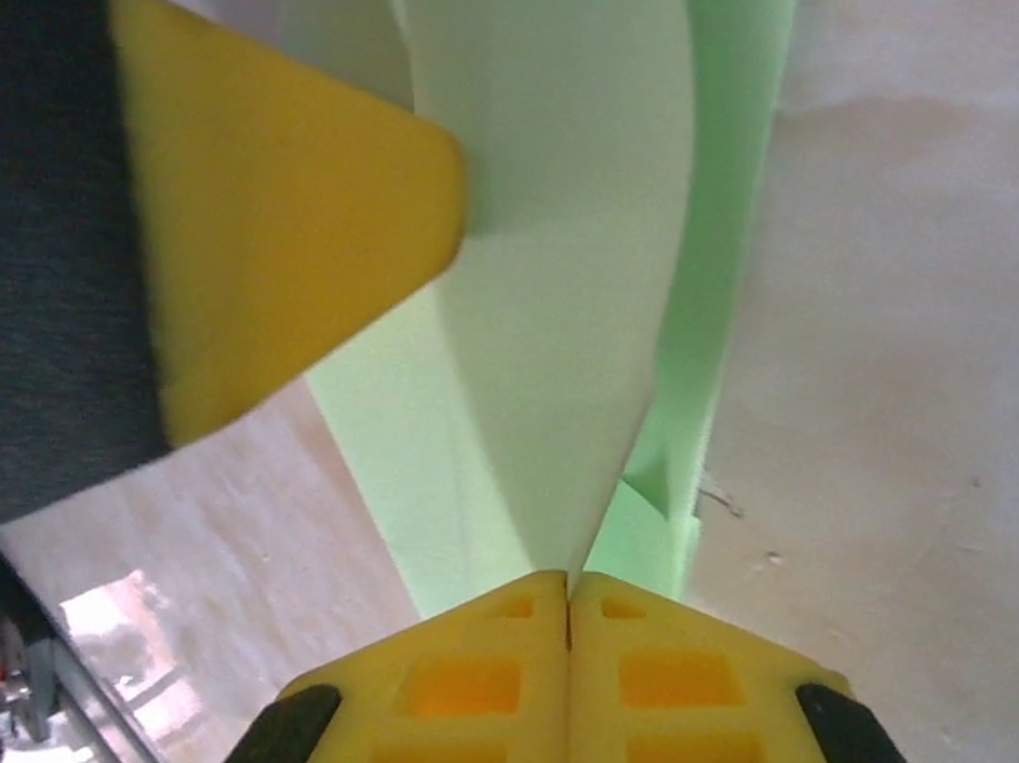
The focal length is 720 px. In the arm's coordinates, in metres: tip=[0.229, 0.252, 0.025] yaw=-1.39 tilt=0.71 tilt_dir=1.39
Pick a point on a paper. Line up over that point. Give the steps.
Paper: pixel (544, 244)
Spot straight below the gripper: (625, 564)
Error right in the image ≈ -0.014 m
Error up in the image ≈ 0.045 m
Image right, in the arm's axes = (cos(yaw), sin(yaw)) = (cos(-1.39), sin(-1.39)) = (0.180, -0.984)
Image up, in the arm's axes = (-sin(yaw), cos(yaw)) = (0.984, 0.180)
Move = error right * image right + error up * image up = -0.014 * (0.180, -0.984) + 0.045 * (0.984, 0.180) = (0.042, 0.022) m
Goal = tip + move = (0.229, 0.252) + (0.042, 0.022) = (0.271, 0.274) m
Distance to move = sqrt(0.042^2 + 0.022^2) = 0.047 m
Lined up before the move (within 0.02 m)? 0.047 >= 0.02, so no
